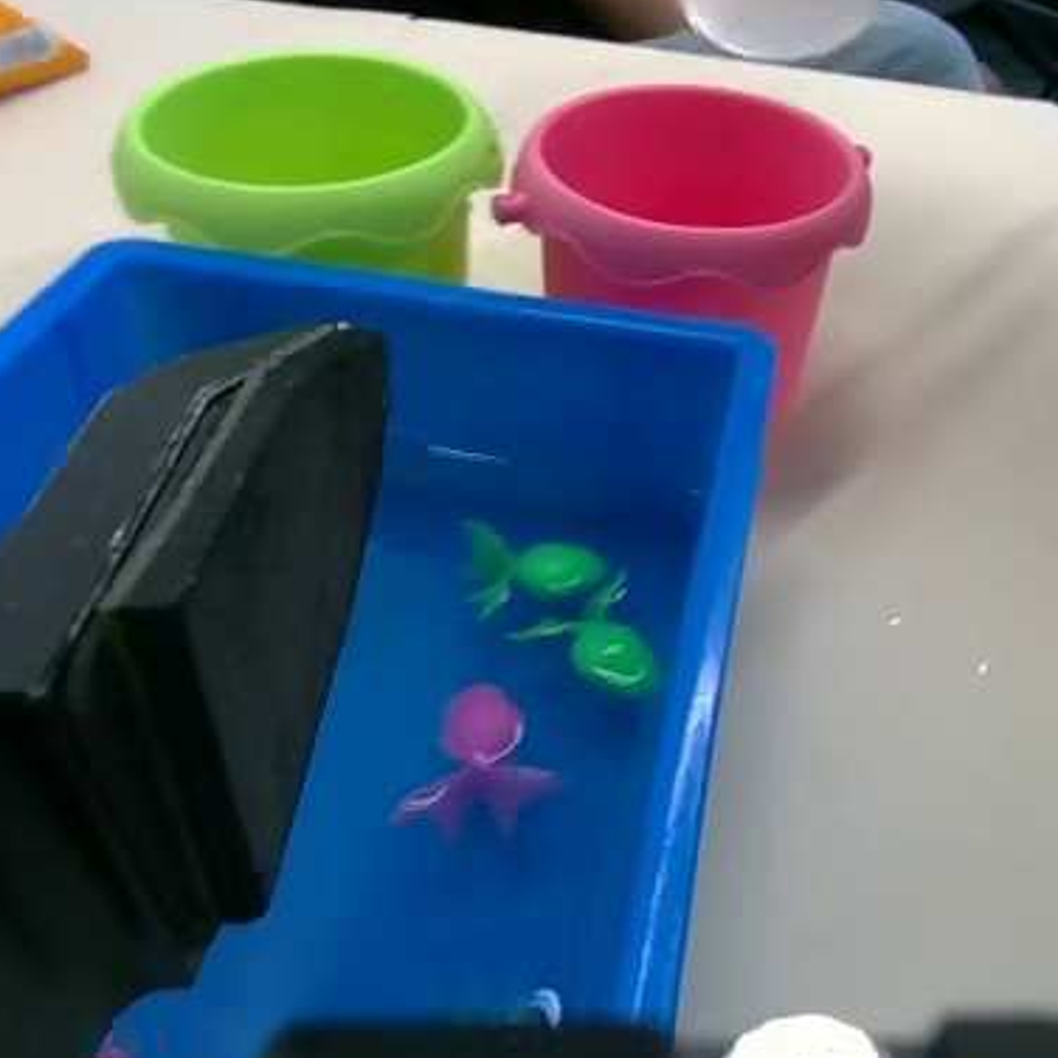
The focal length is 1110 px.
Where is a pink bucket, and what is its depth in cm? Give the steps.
Pixel: (676, 198)
Edges: (536, 127), (821, 281)
Span in the image = √((821 - 536)² + (281 - 127)²) = 324 px
Actual span ≈ 11.0 cm
Depth = focal length × actual span / span in the image = 1110 × 11.0 / 324 = 37.7 cm
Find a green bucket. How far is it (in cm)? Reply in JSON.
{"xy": [237, 128], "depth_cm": 38.7}
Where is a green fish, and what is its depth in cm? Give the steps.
Pixel: (550, 569)
Edges: (469, 570), (600, 559)
Span in the image = √((600 - 469)² + (570 - 559)²) = 131 px
Actual span ≈ 3.8 cm
Depth = focal length × actual span / span in the image = 1110 × 3.8 / 131 = 32.2 cm
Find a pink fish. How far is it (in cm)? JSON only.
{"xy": [482, 730], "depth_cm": 26.0}
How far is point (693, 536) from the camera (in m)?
0.324
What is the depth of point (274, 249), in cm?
32.2
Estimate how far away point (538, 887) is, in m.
0.240
